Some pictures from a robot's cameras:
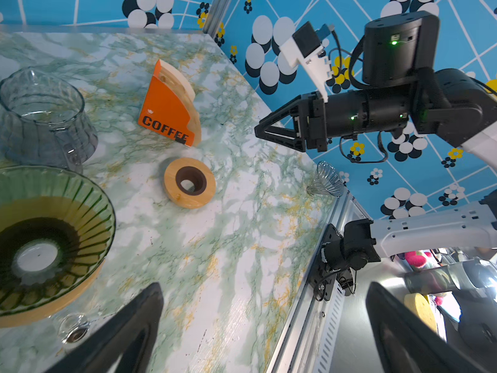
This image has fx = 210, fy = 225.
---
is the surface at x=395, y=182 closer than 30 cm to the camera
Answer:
no
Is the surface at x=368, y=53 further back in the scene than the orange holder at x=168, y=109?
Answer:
no
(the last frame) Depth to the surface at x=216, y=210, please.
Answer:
44.7 cm
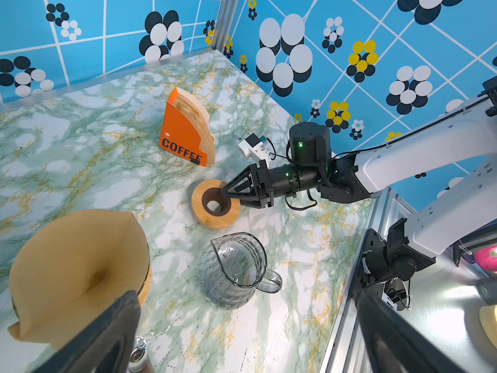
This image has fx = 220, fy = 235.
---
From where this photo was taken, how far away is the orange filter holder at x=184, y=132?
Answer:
44.3 cm
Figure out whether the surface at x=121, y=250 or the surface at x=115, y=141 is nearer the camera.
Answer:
the surface at x=121, y=250
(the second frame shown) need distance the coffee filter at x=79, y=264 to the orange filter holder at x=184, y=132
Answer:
28.4 cm
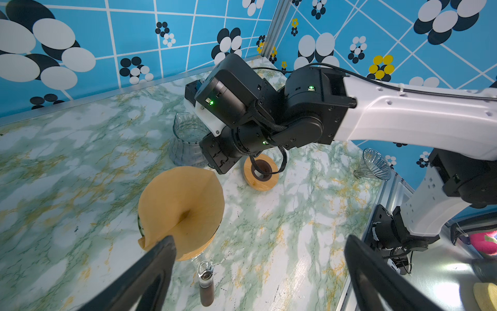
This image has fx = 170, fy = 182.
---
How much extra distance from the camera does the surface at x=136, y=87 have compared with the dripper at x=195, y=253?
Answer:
31.4 cm
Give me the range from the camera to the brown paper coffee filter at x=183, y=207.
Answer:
25.5 cm
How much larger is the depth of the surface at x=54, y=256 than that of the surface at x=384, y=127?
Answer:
8.2 cm
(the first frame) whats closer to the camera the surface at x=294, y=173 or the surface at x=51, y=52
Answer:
the surface at x=51, y=52
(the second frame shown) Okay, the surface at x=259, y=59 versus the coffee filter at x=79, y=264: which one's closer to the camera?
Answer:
the coffee filter at x=79, y=264
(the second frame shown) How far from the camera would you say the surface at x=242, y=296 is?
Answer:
36.0 cm
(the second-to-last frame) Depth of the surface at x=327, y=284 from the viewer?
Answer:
48.7 cm
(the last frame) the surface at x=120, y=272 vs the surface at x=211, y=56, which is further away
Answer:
the surface at x=211, y=56
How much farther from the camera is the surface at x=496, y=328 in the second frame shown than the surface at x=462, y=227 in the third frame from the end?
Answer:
22.6 cm
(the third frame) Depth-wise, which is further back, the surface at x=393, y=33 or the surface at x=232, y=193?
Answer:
the surface at x=393, y=33
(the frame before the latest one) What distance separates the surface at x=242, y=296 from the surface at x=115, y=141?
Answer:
37.6 cm
